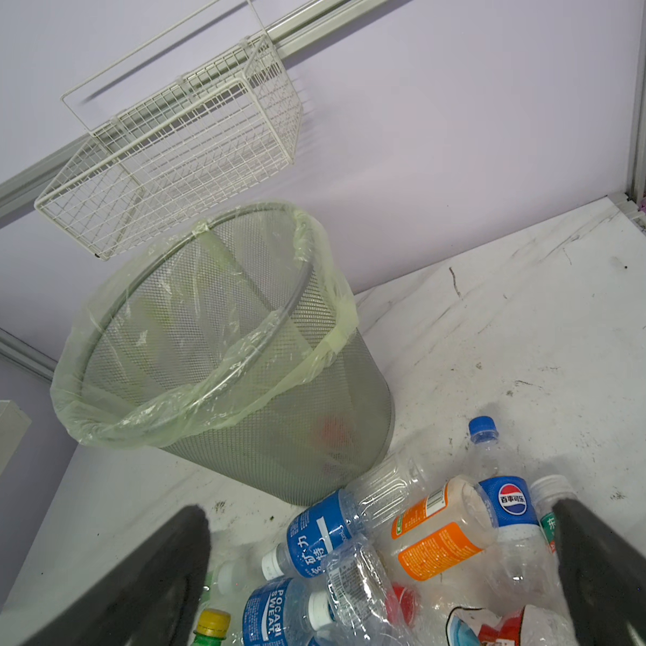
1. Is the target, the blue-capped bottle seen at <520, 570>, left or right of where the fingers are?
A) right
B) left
A
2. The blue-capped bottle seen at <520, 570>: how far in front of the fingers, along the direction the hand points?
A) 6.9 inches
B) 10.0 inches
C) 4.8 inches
C
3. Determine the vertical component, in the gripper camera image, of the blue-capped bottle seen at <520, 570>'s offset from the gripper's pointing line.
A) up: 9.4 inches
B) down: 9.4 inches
B
